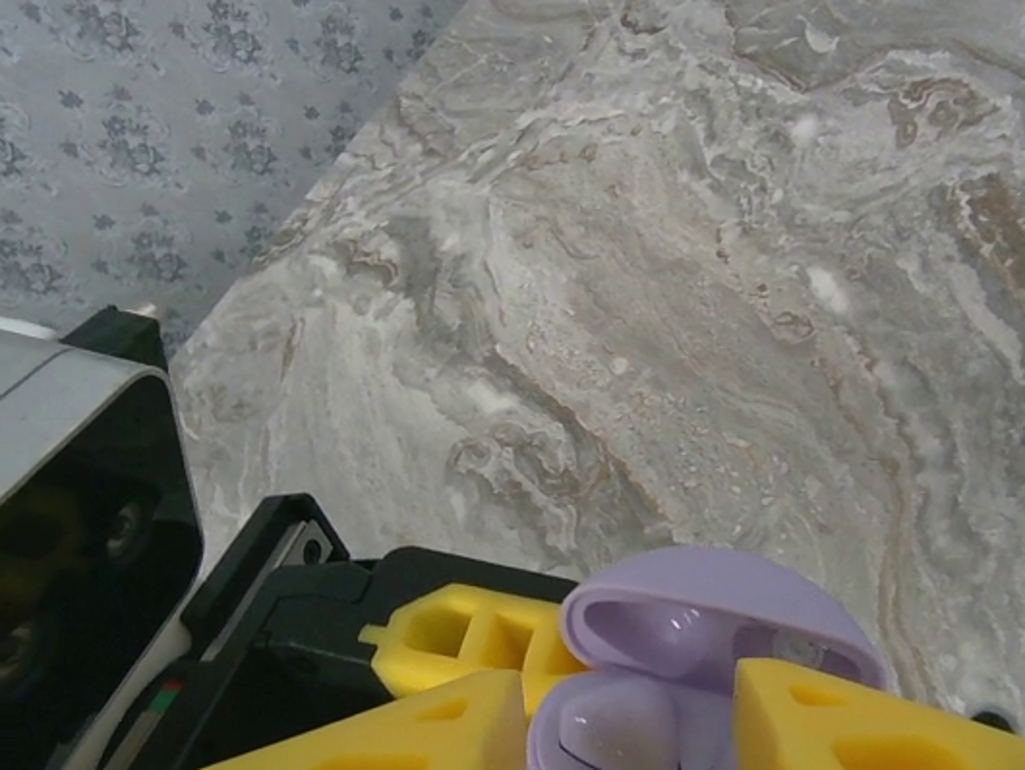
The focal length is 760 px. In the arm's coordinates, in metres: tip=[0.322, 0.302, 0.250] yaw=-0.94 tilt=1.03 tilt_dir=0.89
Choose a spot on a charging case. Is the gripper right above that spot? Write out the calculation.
Charging case: pixel (670, 616)
Spot straight below the gripper: (671, 717)
Error right in the picture ≈ 0.002 m
Error up in the picture ≈ 0.012 m
Picture right, in the arm's axes = (cos(yaw), sin(yaw)) = (cos(-0.94), sin(-0.94)) = (0.590, -0.808)
Picture up, in the arm's axes = (-sin(yaw), cos(yaw)) = (0.808, 0.590)
Move = error right · picture right + error up · picture up = 0.002 · (0.590, -0.808) + 0.012 · (0.808, 0.590) = (0.011, 0.005) m
Target = tip + move = (0.322, 0.302) + (0.011, 0.005) = (0.333, 0.307) m
Length of the move = √(0.011² + 0.005²) = 0.012 m
Lined up (within 0.02 m)? 0.012 < 0.02, so yes
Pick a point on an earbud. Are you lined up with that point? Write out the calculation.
Earbud: pixel (619, 726)
Spot straight below the gripper: (671, 717)
Error right in the picture ≈ -0.007 m
Error up in the picture ≈ -0.001 m
Picture right, in the arm's axes = (cos(yaw), sin(yaw)) = (cos(-0.94), sin(-0.94)) = (0.590, -0.808)
Picture up, in the arm's axes = (-sin(yaw), cos(yaw)) = (0.808, 0.590)
Move = error right · picture right + error up · picture up = -0.007 · (0.590, -0.808) + (-0.001) · (0.808, 0.590) = (-0.005, 0.005) m
Target = tip + move = (0.322, 0.302) + (-0.005, 0.005) = (0.317, 0.307) m
Length of the move = √((-0.005)² + 0.005²) = 0.007 m
Lined up (within 0.02 m)? 0.007 < 0.02, so yes
